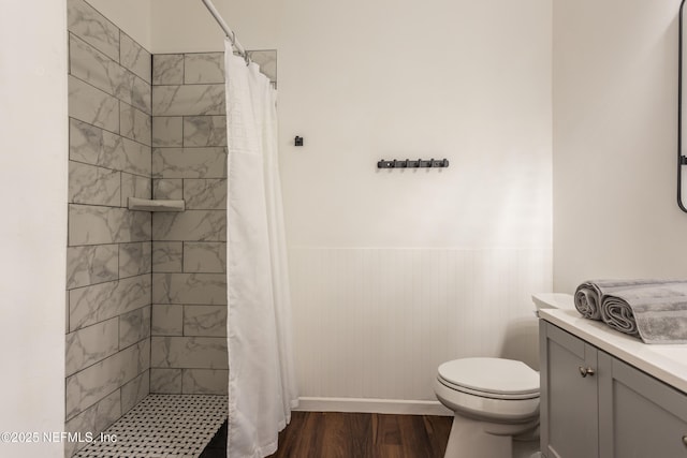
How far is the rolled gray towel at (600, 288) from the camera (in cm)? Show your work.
Edge pixels: (577, 286), (686, 284)
True size ≈ 32.2 cm
Apparent size = sqrt((686 - 577)^2 + (286 - 284)^2) = 109 px
Focal length ≈ 380 px
Distance from the camera = focal length * true size / apparent size = 380 * 32.2 / 109 = 112.3 cm
